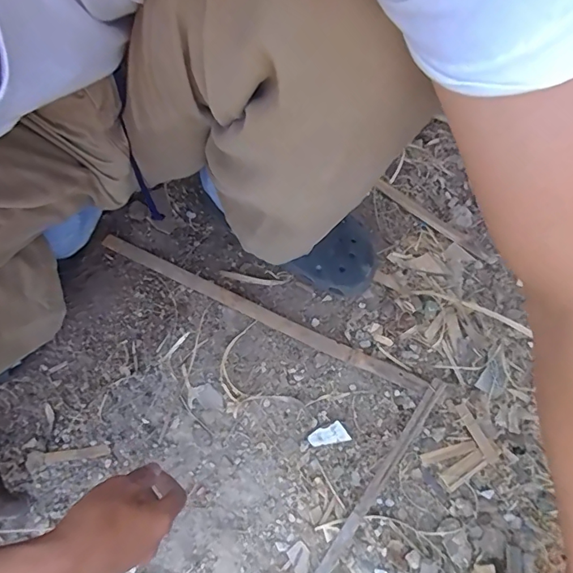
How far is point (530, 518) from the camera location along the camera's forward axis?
0.49 meters

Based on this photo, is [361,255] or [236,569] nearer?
[236,569]

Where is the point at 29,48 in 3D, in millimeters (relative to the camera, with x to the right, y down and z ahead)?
(-141, -130, 249)

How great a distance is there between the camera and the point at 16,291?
17.53 inches

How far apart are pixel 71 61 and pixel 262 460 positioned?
0.44 meters

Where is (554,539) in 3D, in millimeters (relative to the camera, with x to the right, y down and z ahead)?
(283, 267, 480)

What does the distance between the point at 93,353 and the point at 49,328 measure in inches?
4.63

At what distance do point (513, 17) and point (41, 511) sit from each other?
24.23 inches

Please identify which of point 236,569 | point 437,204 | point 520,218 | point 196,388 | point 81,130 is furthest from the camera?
point 437,204

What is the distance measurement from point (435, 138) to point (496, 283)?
0.803 feet

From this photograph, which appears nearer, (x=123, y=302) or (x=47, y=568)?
(x=47, y=568)

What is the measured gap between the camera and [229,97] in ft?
0.74

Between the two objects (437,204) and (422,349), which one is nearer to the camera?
(422,349)

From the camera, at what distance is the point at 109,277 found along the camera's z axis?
0.64 m

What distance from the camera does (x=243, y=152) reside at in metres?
0.26

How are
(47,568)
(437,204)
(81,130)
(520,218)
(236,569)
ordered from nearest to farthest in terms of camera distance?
(520,218)
(47,568)
(81,130)
(236,569)
(437,204)

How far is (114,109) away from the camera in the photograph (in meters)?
0.41

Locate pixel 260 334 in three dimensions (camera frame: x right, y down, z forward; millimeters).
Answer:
(-35, 64, 604)

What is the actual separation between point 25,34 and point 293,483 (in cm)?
48.1

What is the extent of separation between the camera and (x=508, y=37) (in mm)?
142

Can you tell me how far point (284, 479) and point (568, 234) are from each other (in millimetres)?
432

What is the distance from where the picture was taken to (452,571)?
0.48m

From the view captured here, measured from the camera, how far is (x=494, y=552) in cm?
48.8
